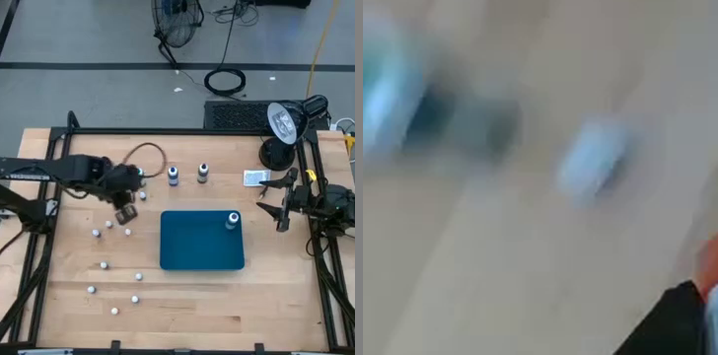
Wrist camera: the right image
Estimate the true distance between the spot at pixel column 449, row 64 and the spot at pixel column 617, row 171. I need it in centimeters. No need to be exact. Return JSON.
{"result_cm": 9}
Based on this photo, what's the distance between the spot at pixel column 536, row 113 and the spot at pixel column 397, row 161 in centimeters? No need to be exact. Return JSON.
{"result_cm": 6}
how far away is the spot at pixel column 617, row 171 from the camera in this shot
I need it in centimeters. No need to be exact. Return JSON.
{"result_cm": 27}
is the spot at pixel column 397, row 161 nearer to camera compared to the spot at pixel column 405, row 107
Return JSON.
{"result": false}
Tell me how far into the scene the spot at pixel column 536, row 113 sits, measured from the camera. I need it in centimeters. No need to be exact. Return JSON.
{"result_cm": 28}
